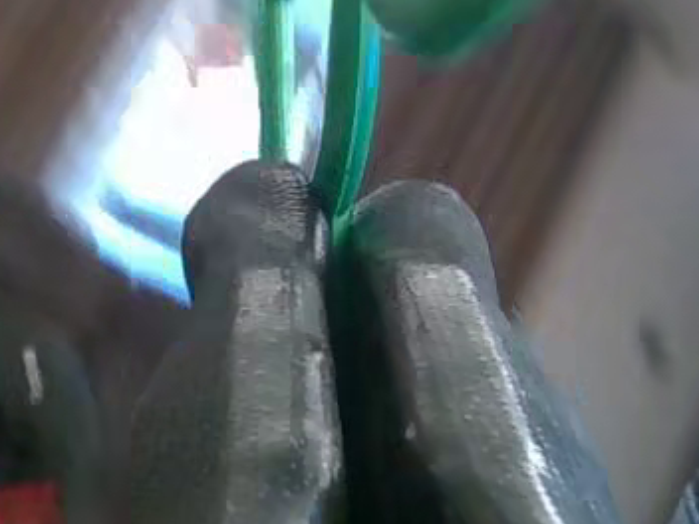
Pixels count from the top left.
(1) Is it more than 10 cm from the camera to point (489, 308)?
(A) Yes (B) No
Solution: (B)
